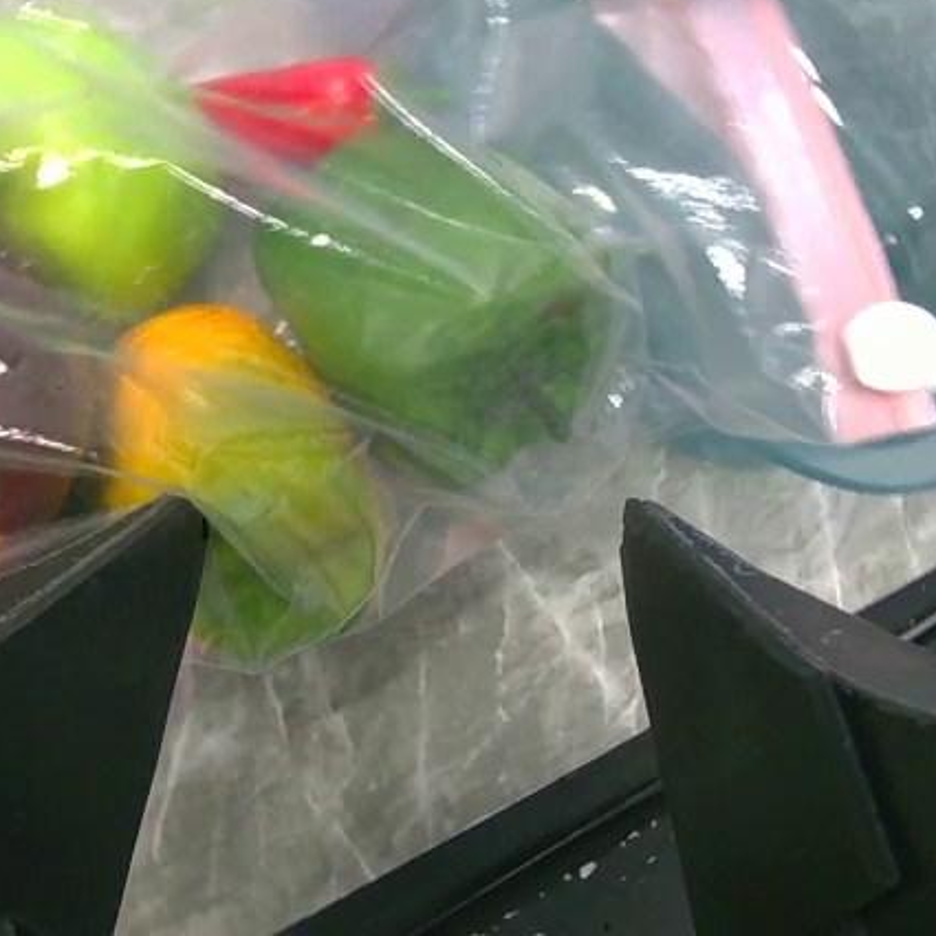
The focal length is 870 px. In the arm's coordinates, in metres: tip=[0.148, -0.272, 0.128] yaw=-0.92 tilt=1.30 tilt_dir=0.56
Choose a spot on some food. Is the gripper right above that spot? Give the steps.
Food: at (45, 122)
Going straight down, the gripper lands at: (355, 567)
Error right in the picture ≈ -0.076 m
Error up in the picture ≈ 0.085 m
Picture right, in the arm's axes = (cos(yaw), sin(yaw)) = (cos(-0.92), sin(-0.92)) = (0.606, -0.796)
Picture up, in the arm's axes = (-sin(yaw), cos(yaw)) = (0.796, 0.606)
Move = error right × picture right + error up × picture up = -0.076 × (0.606, -0.796) + 0.085 × (0.796, 0.606) = (0.022, 0.112) m
New position = tip + move = (0.148, -0.272) + (0.022, 0.112) = (0.170, -0.160) m
Length of the move = √(0.022² + 0.112²) = 0.114 m
Lined up (within 0.02 m)? 0.114 ≥ 0.02, so no
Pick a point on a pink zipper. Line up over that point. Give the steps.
Pink zipper: at (710, 31)
Going straight down, the gripper lands at: (355, 567)
Error right in the picture ≈ 0.044 m
Error up in the picture ≈ 0.087 m
Picture right, in the arm's axes = (cos(yaw), sin(yaw)) = (cos(-0.92), sin(-0.92)) = (0.606, -0.796)
Picture up, in the arm's axes = (-sin(yaw), cos(yaw)) = (0.796, 0.606)
Move = error right × picture right + error up × picture up = 0.044 × (0.606, -0.796) + 0.087 × (0.796, 0.606) = (0.096, 0.018) m
New position = tip + move = (0.148, -0.272) + (0.096, 0.018) = (0.244, -0.254) m
Length of the move = √(0.096² + 0.018²) = 0.098 m
Already lined up (within 0.02 m)? 0.098 ≥ 0.02, so no
